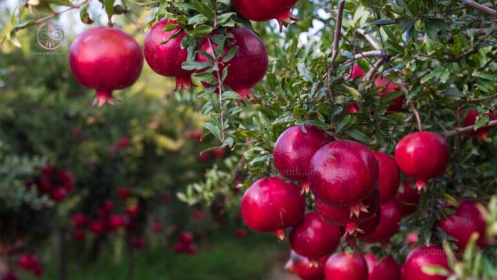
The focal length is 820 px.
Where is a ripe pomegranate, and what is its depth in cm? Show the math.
Position in the image: (105, 61)
Edges: (77, 36), (131, 84)
Size in the image = √((131 − 77)² + (84 − 36)²) = 72 px
Real size ≈ 9.2 cm
Distance from the camera = focal length × real size / size in the image = 820 × 9.2 / 72 = 104.8 cm
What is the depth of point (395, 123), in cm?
105.6
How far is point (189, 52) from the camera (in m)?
0.967
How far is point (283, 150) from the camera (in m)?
1.005
